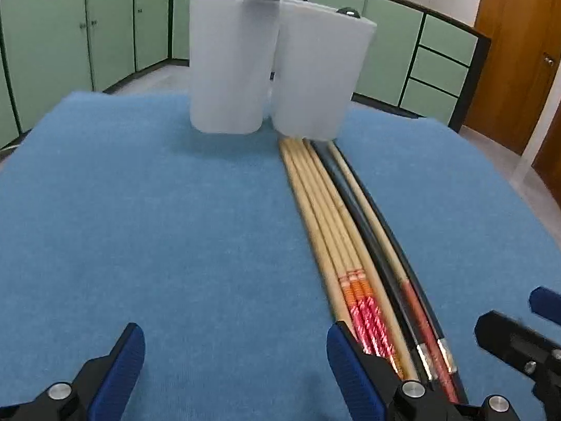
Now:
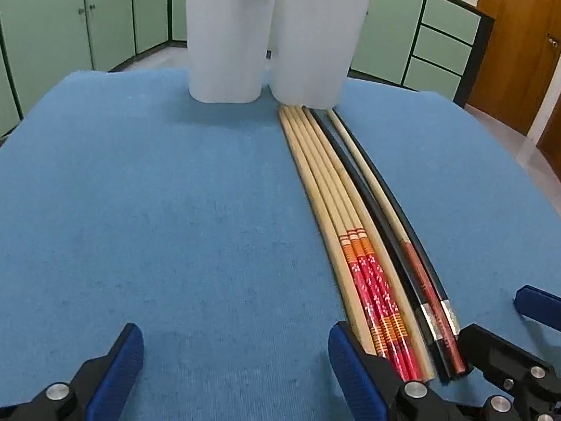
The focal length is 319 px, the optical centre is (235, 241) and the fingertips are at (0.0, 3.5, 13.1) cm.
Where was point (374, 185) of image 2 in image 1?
[374, 223]
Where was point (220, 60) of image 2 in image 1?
[222, 91]
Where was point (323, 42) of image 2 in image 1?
[326, 74]
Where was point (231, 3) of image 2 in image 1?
[235, 33]
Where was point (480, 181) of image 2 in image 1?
[477, 213]
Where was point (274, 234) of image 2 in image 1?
[273, 273]
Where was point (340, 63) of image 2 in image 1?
[342, 95]
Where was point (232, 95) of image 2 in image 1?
[232, 126]
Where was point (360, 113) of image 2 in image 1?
[359, 144]
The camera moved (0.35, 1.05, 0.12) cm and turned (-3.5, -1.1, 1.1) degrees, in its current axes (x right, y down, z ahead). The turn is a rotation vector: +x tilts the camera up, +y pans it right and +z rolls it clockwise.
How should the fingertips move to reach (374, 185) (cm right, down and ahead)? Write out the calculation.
In image 1: (374, 223)
Lens distortion: too large to triangulate
Depth by eye: about 19.3 cm
Right of the camera: about 9.1 cm
Down from the camera: about -3.7 cm
Offset = (right, down, depth) - fingertips = (9.1, -3.7, 19.3) - (0.0, 3.5, 13.1) = (9.1, -7.2, 6.2) cm
Would closing now pinch that exact spot? no
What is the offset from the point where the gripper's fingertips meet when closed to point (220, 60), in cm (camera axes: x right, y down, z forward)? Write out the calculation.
In image 1: (222, 91)
Lens distortion: too large to triangulate
Depth by eye: about 22.5 cm
Right of the camera: about -1.2 cm
Down from the camera: about -14.5 cm
Offset = (right, down, depth) - fingertips = (-1.2, -14.5, 22.5) - (0.0, 3.5, 13.1) = (-1.2, -18.0, 9.4) cm
Would closing now pinch that exact spot? no
